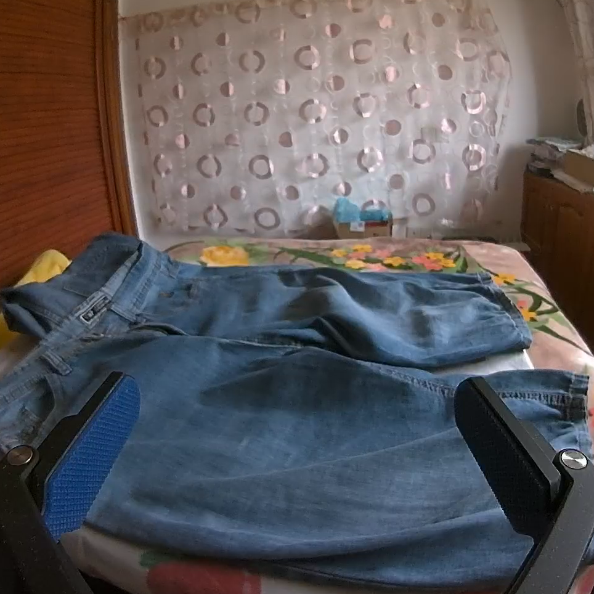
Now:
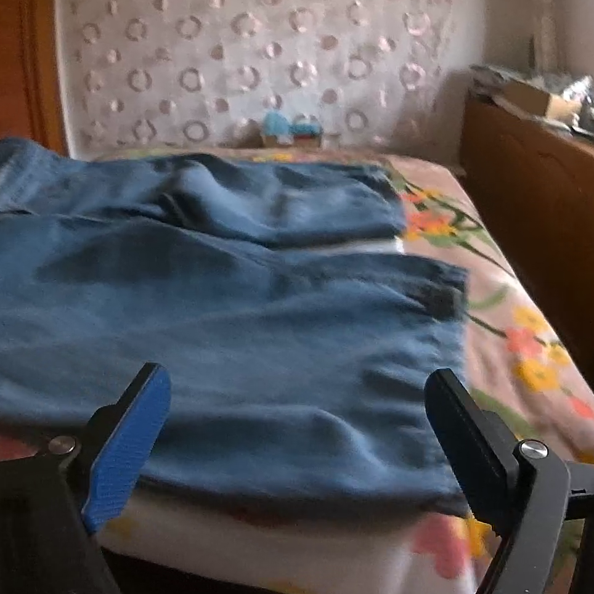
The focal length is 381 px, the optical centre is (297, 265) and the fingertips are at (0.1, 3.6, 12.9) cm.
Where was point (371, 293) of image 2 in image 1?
[525, 408]
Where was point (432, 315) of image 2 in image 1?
[569, 420]
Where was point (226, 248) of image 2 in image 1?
[399, 375]
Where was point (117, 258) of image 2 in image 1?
[296, 387]
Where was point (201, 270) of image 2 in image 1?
[383, 399]
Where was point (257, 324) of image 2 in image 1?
[449, 446]
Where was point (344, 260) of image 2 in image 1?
[496, 379]
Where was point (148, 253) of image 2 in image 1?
[331, 384]
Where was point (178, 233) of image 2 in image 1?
[356, 365]
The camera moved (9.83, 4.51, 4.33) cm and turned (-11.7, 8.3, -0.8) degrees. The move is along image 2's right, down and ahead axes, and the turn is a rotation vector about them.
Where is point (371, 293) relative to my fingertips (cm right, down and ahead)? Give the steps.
Same point in image 1: (525, 408)
Lens distortion: too large to triangulate
Depth ≈ 26.5 cm
Right of the camera ≈ 5.3 cm
Down from the camera ≈ 2.0 cm
Offset = (right, down, depth) - fingertips = (5.3, 2.0, 26.5) - (0.1, 3.6, 12.9) = (5.2, -1.6, 13.6) cm
Between the fingers? no
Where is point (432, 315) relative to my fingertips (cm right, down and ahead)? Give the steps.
Same point in image 1: (569, 420)
Lens distortion: too large to triangulate
Depth ≈ 26.3 cm
Right of the camera ≈ 9.9 cm
Down from the camera ≈ 3.6 cm
Offset = (right, down, depth) - fingertips = (9.9, 3.6, 26.3) - (0.1, 3.6, 12.9) = (9.8, 0.0, 13.4) cm
Between the fingers? no
